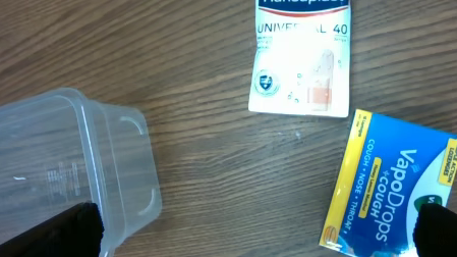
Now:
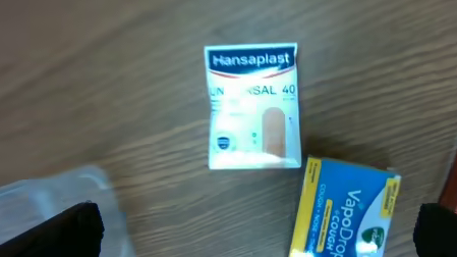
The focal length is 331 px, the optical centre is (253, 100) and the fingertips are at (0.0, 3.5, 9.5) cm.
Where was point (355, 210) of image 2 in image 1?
[408, 173]
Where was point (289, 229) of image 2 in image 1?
[329, 193]
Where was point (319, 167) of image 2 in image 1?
[368, 121]
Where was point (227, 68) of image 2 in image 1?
[277, 5]
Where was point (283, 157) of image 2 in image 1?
[328, 103]
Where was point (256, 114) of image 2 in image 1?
[303, 53]
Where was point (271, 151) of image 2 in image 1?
[316, 95]
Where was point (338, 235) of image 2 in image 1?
[385, 200]
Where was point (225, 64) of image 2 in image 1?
[275, 1]
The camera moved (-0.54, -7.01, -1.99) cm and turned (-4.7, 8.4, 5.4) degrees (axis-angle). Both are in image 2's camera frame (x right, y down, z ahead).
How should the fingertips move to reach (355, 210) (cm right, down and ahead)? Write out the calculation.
In image 1: (408, 173)
Lens distortion: small
Corrected for the turn = (408, 173) rotated by (4.7, -8.4, -5.4) degrees = (355, 130)
Parallax in y = 130 - 210 = -80 px
Pixels from centre = 130 - 100 = 30 px
Depth = (focal length × move down - pixels from centre × move ahead) / parallax = (331 × (-7.01) - 30 × (-1.99)) / (-80) = (-2320.31 - (-59.7)) / (-80) = -2260.61 / (-80) = 28.3 cm
Right of the camera = (x - centre x) × depth / focal length = (355 - 253) × 28.3 / 331 = 8.7 cm
Down from the camera = (y - centre y) × depth / focal length = (210 - 100) × 28.3 / 331 = 9.4 cm
From the fingertips = (right, down, depth) - fingertips = (8.7, 9.4, 28.3) - (0.0, 3.5, 9.5) = (8.7, 5.9, 18.8) cm
Between the fingers? no
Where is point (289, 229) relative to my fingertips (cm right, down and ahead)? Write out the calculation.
In image 1: (329, 193)
Lens distortion: small
Corrected for the turn = (329, 193) rotated by (4.7, -8.4, -5.4) degrees = (285, 158)
Parallax in y = 158 - 229 = -71 px
Pixels from centre = 158 - 100 = 58 px
Depth = (focal length × move down - pixels from centre × move ahead) / parallax = (331 × (-7.01) - 58 × (-1.99)) / (-71) = (-2320.31 - (-115.42)) / (-71) = -2204.89 / (-71) = 31.1 cm
Right of the camera = (x - centre x) × depth / focal length = (289 - 253) × 31.1 / 331 = 3.4 cm
Down from the camera = (y - centre y) × depth / focal length = (229 - 100) × 31.1 / 331 = 12.1 cm
From the fingertips = (right, down, depth) - fingertips = (3.4, 12.1, 31.1) - (0.0, 3.5, 9.5) = (3.4, 8.6, 21.6) cm
Between the fingers? no
